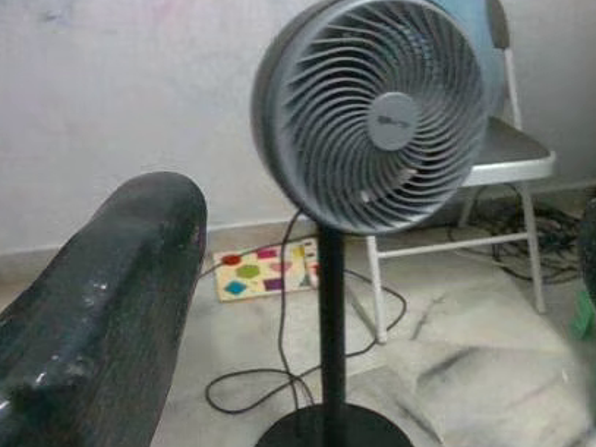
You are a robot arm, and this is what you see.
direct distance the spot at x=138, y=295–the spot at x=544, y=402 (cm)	118.4
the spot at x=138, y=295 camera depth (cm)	7.1
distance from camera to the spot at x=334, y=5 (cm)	55.7
